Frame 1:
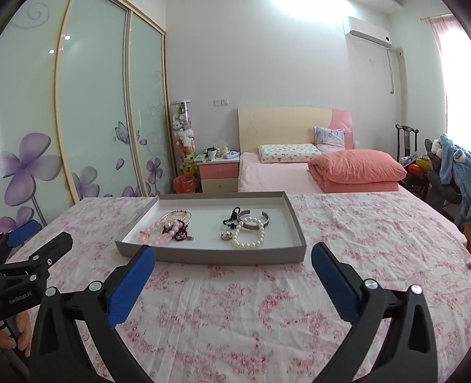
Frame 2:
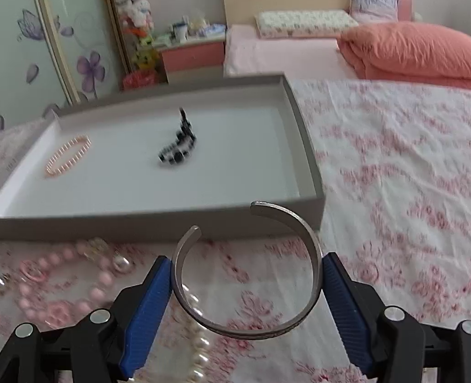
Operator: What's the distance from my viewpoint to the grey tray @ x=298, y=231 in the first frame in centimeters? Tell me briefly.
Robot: About 30.8 cm.
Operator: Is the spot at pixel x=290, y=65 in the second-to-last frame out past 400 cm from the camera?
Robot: No.
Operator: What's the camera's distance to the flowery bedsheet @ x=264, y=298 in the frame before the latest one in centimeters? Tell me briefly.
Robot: Close to 21.6 cm.
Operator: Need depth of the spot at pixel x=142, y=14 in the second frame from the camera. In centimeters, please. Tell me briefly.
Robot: 166.2 cm.
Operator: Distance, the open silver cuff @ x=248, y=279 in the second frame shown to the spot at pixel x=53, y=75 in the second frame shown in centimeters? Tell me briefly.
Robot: ~161.7 cm
